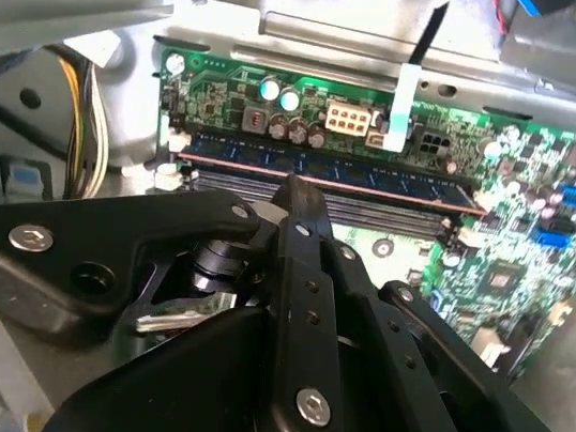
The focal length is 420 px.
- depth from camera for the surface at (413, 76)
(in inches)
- The camera is separated from the surface at (413, 76) by 7 inches.
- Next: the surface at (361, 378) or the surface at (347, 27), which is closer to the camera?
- Between the surface at (361, 378) and the surface at (347, 27), the lens is nearest to the surface at (361, 378).
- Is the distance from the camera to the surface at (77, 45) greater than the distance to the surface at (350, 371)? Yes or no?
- Yes.
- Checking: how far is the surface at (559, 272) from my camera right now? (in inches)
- The picture puts the surface at (559, 272) at a depth of 9 inches.
